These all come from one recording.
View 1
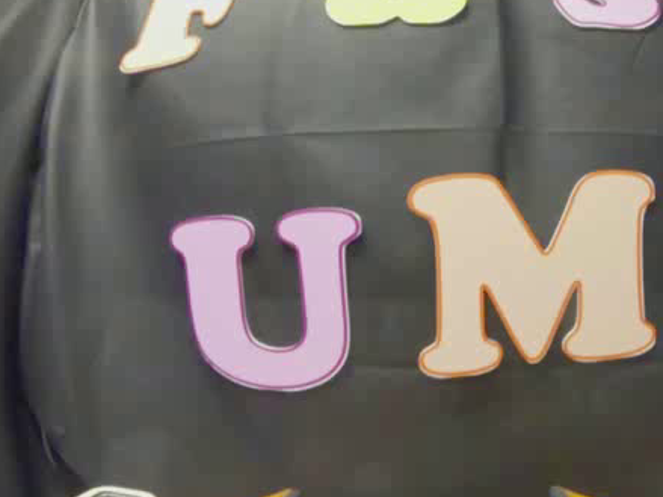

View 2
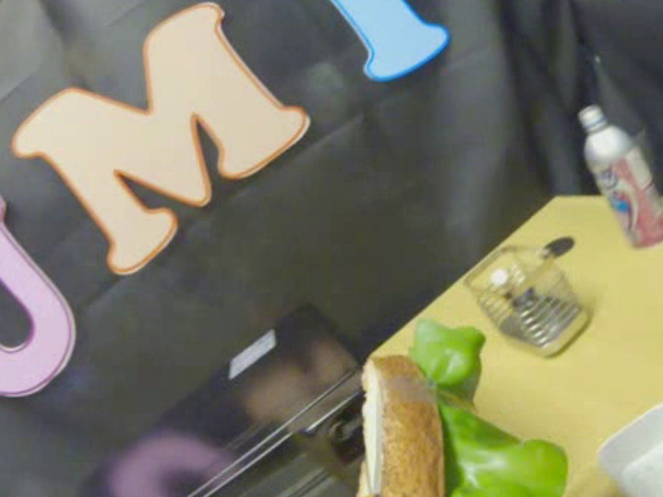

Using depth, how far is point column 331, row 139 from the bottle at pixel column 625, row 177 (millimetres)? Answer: 409
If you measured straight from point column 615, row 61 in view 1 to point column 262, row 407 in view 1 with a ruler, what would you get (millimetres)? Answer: 804
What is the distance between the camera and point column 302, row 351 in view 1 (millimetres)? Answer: 676
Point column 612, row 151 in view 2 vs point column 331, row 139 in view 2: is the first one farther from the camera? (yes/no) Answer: No
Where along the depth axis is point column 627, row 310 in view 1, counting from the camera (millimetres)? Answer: 594
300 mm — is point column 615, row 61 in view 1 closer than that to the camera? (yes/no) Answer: No
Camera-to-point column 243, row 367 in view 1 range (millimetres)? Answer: 691
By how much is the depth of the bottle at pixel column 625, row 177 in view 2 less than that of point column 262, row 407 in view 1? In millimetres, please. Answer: 199
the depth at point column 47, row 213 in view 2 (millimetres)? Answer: 627
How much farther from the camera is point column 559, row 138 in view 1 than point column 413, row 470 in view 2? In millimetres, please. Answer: 528
